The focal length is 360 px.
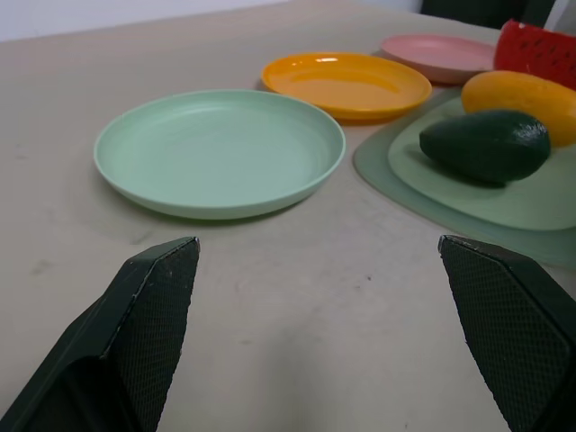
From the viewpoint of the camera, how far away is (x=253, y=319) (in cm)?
17.8

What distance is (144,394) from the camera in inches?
2.65

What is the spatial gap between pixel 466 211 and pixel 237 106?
0.754ft

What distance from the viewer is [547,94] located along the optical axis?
0.953 ft

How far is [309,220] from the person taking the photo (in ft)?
0.783

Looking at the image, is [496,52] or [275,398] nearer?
[275,398]

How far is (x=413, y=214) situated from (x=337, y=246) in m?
0.067

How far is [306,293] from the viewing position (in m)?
0.192

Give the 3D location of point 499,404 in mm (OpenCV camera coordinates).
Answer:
(45, 40, 75)

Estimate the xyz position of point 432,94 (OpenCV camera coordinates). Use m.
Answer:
(0.174, -0.151, 0.427)

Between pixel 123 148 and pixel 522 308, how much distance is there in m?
0.291

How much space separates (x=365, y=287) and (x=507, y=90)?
238 millimetres

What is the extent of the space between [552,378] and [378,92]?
40.1 centimetres

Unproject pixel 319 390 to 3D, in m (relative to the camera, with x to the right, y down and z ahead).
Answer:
(0.013, 0.074, 0.152)

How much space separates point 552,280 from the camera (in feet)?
0.226

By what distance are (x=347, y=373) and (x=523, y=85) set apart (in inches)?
11.50

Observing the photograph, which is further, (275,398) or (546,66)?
(546,66)

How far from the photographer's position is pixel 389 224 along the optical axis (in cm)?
23.9

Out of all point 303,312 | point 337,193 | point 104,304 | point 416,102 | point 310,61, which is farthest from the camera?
point 310,61

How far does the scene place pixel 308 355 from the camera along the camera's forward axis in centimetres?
16.4

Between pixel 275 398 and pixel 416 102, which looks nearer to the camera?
pixel 275 398

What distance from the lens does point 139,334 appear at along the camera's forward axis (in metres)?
0.066

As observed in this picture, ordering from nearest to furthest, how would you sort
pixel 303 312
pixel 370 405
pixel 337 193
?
pixel 370 405, pixel 303 312, pixel 337 193
